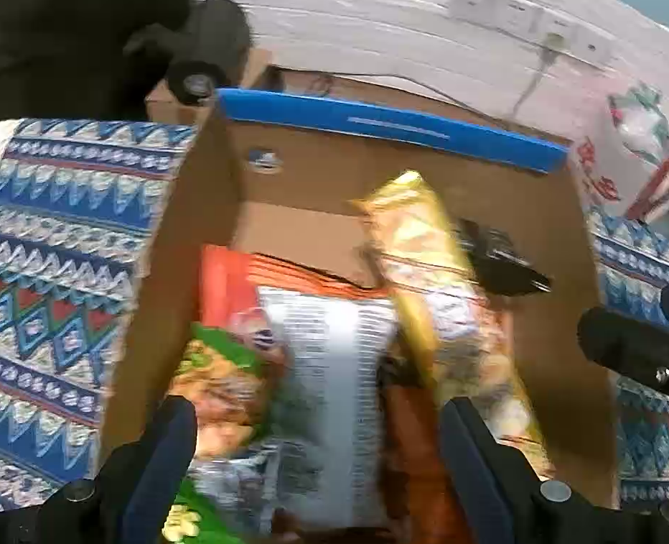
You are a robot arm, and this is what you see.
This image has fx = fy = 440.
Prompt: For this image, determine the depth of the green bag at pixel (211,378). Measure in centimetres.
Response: 19.0 centimeters

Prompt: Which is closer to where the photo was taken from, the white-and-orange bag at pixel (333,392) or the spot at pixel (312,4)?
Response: The white-and-orange bag at pixel (333,392)

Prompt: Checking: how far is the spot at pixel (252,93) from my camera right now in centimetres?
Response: 24.6 centimeters

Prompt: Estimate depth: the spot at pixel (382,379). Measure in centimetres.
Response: 20.8 centimeters

